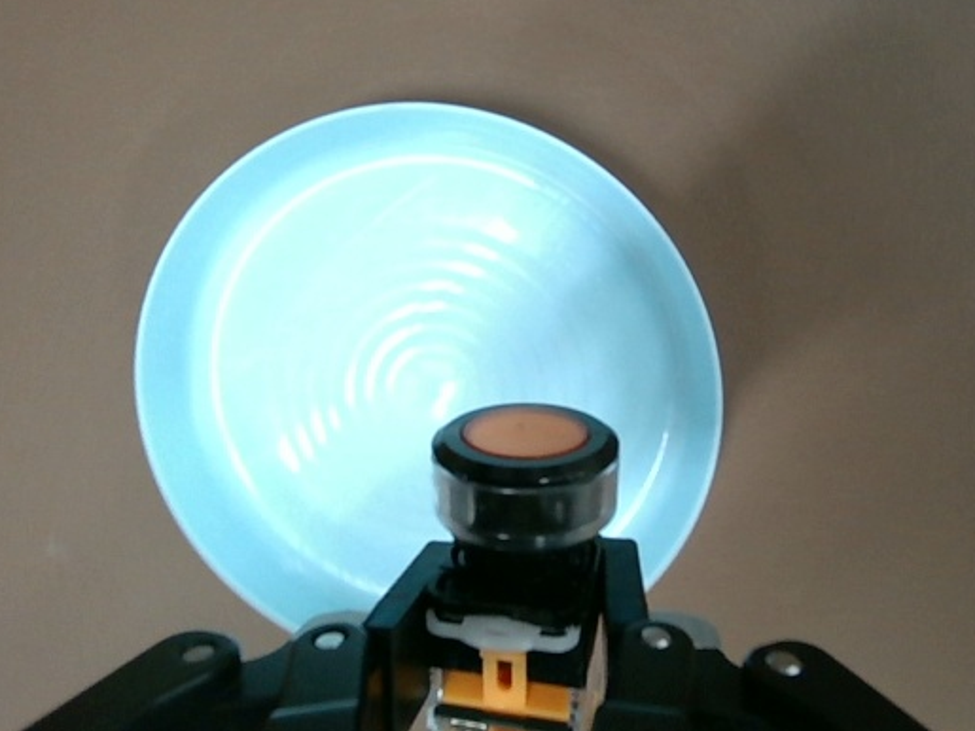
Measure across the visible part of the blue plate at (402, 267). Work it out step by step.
Actual size ≈ 18.2 cm
Edges: (138, 391), (709, 320)
Size in pixels = √((709 − 138)² + (391 − 320)²) = 575 px
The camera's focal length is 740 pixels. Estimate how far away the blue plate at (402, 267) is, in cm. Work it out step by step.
Distance from the camera = focal length × actual size ÷ size in pixels = 740 × 18.2 ÷ 575 = 23.4 cm
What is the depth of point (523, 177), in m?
0.22
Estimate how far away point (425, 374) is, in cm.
24.1
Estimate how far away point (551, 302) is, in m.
0.23
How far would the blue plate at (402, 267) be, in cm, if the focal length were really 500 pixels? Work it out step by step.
Distance from the camera = focal length × actual size ÷ size in pixels = 500 × 18.2 ÷ 575 = 15.8 cm
